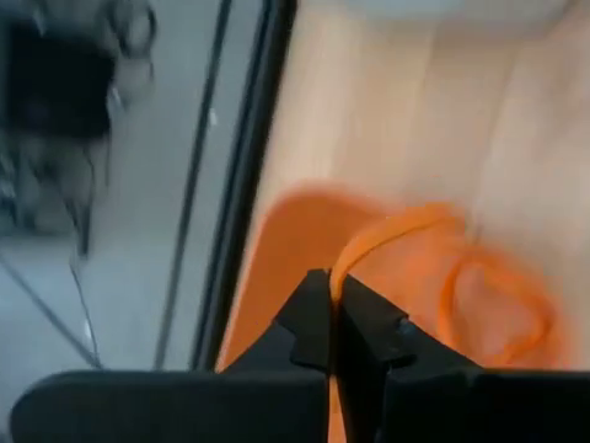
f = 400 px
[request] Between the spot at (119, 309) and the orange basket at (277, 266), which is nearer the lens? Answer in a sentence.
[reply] Out of the orange basket at (277, 266) and the spot at (119, 309), closest to the camera is the orange basket at (277, 266).
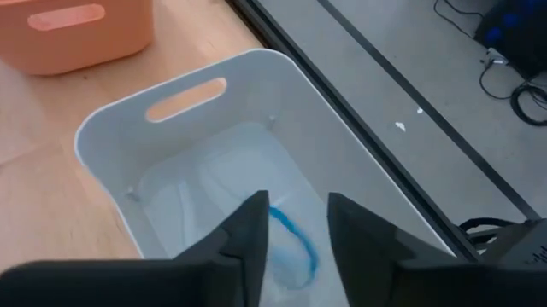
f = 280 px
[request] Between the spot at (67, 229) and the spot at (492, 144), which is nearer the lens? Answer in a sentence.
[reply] Out of the spot at (492, 144) and the spot at (67, 229), closest to the camera is the spot at (67, 229).
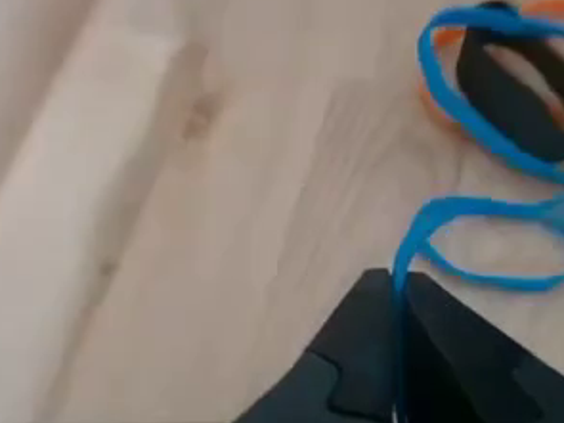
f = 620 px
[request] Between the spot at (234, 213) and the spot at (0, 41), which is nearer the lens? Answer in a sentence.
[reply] Out of the spot at (0, 41) and the spot at (234, 213), closest to the camera is the spot at (234, 213).
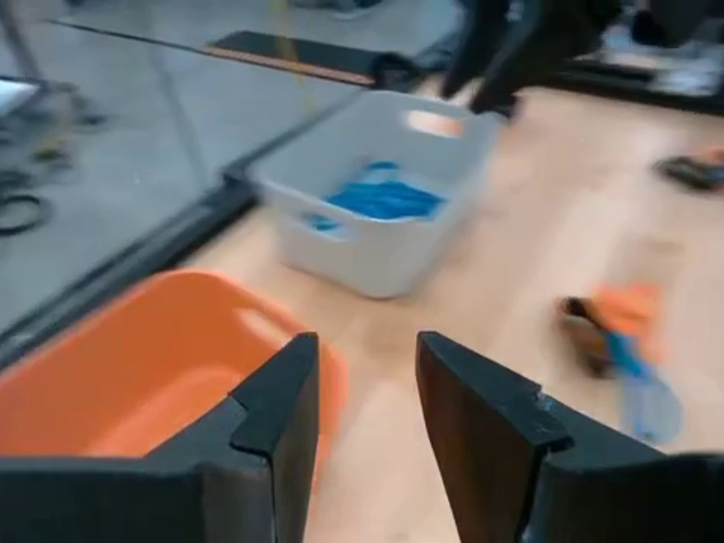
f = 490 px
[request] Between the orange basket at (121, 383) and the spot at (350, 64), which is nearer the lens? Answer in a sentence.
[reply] Out of the spot at (350, 64) and the orange basket at (121, 383), closest to the camera is the orange basket at (121, 383).
